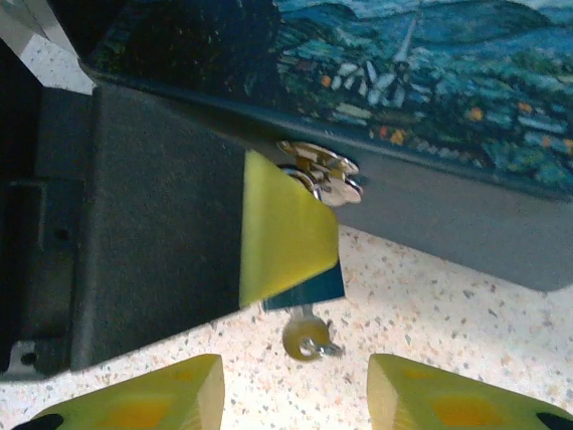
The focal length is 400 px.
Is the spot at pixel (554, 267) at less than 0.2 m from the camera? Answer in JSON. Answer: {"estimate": true}
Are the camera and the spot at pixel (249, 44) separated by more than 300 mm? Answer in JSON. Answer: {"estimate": false}
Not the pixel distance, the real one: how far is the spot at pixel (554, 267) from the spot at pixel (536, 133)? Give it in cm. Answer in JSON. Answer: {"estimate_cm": 5.8}
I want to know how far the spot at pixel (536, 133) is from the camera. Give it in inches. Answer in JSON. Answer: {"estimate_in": 3.7}
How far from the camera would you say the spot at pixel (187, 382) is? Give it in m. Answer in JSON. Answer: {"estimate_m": 0.075}
